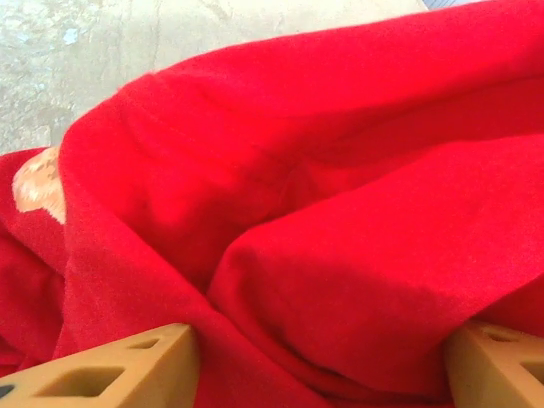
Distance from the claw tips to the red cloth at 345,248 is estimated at 3 cm.
